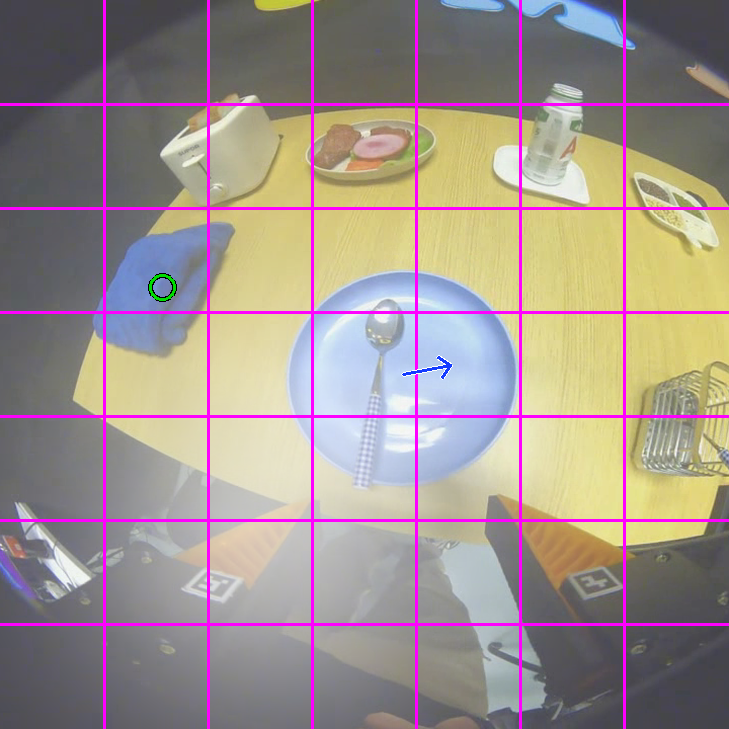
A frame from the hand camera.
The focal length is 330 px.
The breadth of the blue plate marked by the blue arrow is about 8.1 in.
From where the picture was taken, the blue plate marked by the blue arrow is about 11.9 in away.
